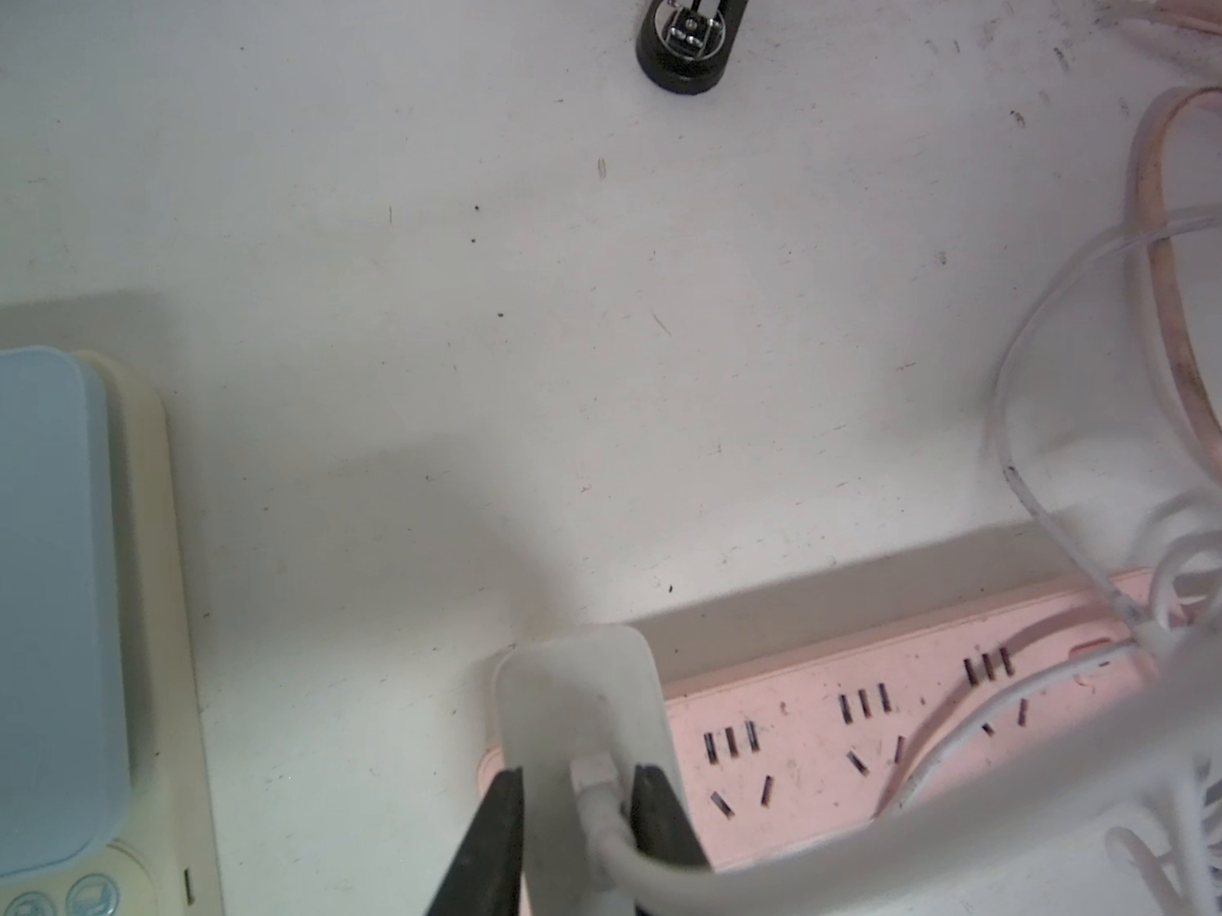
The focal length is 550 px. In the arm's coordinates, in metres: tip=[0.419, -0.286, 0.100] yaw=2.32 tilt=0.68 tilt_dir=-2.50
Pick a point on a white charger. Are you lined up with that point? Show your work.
White charger: pixel (570, 697)
Where the gripper would land, going straight down: (580, 796)
Gap right in the picture ≈ -0.001 m
Gap up in the picture ≈ 0.015 m
Picture right, in the arm's axes = (cos(yaw), sin(yaw)) = (cos(2.32), sin(2.32)) = (-0.681, 0.732)
Picture up, in the arm's axes = (-sin(yaw), cos(yaw)) = (-0.732, -0.681)
Move = gap right × picture right + gap up × picture up = -0.001 × (-0.681, 0.732) + 0.015 × (-0.732, -0.681) = (-0.010, -0.011) m
Target = tip + move = (0.419, -0.286) + (-0.010, -0.011) = (0.409, -0.297) m
Length of the move = √((-0.010)² + (-0.011)²) = 0.015 m
Lined up (within 0.02 m)? 0.015 < 0.02, so yes
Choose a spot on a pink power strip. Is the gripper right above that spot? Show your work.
Pink power strip: pixel (866, 767)
Where the gripper would land, going straight down: (580, 796)
Gap right in the picture ≈ 0.090 m
Gap up in the picture ≈ -0.012 m, ignoring height (the point only appears above the landing spot because of the viewpoint)
Picture right, in the arm's axes = (cos(yaw), sin(yaw)) = (cos(2.32), sin(2.32)) = (-0.681, 0.732)
Picture up, in the arm's axes = (-sin(yaw), cos(yaw)) = (-0.732, -0.681)
Move = gap right × picture right + gap up × picture up = 0.090 × (-0.681, 0.732) + (-0.012) × (-0.732, -0.681) = (-0.053, 0.074) m
Target = tip + move = (0.419, -0.286) + (-0.053, 0.074) = (0.366, -0.212) m
Length of the move = √((-0.053)² + 0.074²) = 0.091 m
Lined up (within 0.02 m)? 0.091 ≥ 0.02, so no
